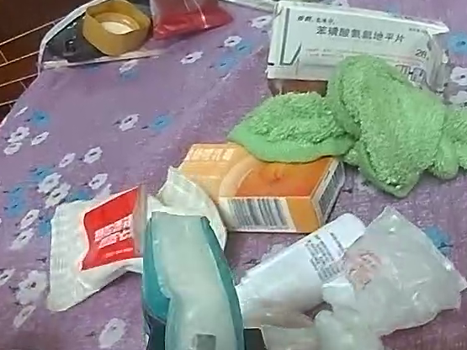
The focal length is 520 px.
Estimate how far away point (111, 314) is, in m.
0.28
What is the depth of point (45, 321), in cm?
30.2
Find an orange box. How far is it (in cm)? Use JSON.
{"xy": [289, 198], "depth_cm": 25.8}
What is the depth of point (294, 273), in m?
0.21
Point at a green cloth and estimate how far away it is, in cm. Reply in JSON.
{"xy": [396, 129], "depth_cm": 22.9}
